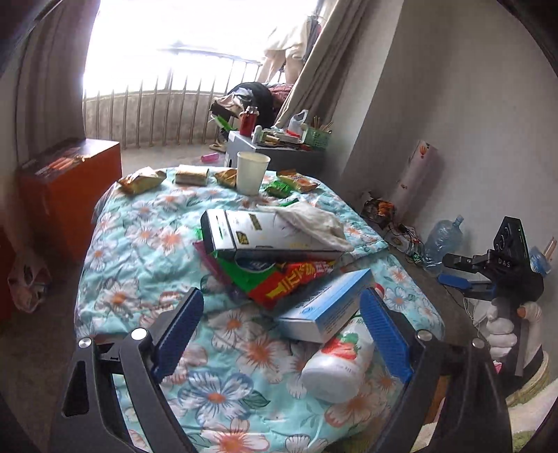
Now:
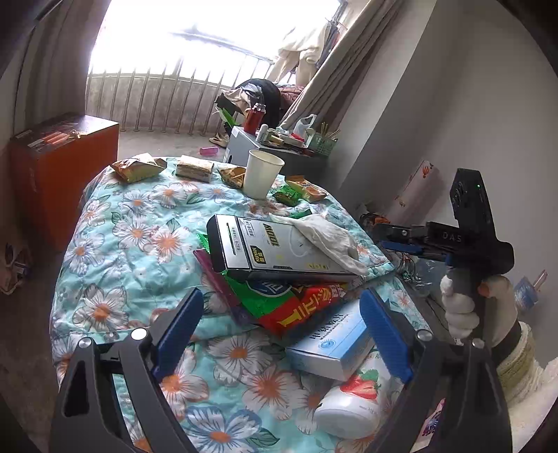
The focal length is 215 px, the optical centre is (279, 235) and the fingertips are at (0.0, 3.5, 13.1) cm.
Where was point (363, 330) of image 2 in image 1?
[342, 296]
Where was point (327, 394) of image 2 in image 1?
[311, 358]
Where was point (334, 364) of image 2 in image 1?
[311, 326]
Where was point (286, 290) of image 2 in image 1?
[270, 266]
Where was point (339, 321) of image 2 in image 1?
[323, 292]
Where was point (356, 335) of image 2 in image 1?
[335, 299]
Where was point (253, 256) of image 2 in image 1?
[238, 239]
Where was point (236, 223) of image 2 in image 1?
[224, 215]
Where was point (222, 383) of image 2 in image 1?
[219, 350]
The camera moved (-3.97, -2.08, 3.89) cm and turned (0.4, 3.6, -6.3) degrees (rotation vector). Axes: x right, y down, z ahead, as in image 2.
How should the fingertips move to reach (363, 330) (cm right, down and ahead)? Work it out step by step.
Same point in image 1: (342, 296)
Lens distortion: too large to triangulate
Depth ≈ 19.3 cm
Right of the camera ≈ 8.7 cm
Down from the camera ≈ 9.9 cm
From the fingertips = (right, down, depth) - fingertips = (8.7, 9.9, 19.3) - (0.0, 3.5, 13.1) = (8.7, 6.4, 6.2) cm
Is that point where the fingertips would close? no
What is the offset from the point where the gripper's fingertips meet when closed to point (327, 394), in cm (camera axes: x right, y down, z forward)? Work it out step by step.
Same point in image 1: (311, 358)
Lens distortion: too large to triangulate
Depth ≈ 16.2 cm
Right of the camera ≈ 4.7 cm
Down from the camera ≈ 15.5 cm
From the fingertips = (right, down, depth) - fingertips = (4.7, 15.5, 16.2) - (0.0, 3.5, 13.1) = (4.7, 12.0, 3.1) cm
Is that point where the fingertips would close? no
